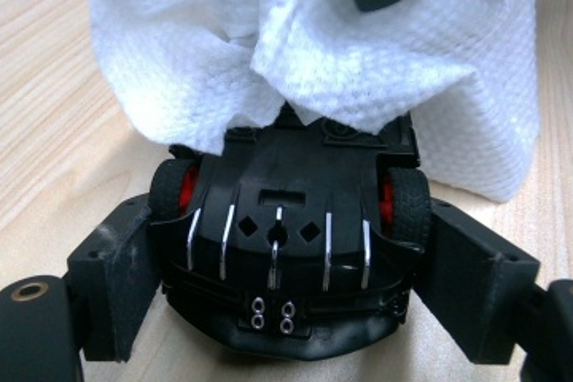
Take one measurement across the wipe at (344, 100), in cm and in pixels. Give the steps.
Actual size ≈ 13.2 cm
Edge pixels: (118, 100), (535, 100)
Size in pixels = 535 - 118 = 417 px
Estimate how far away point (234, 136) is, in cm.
8.5
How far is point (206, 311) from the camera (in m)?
0.081
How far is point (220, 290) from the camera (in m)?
0.078
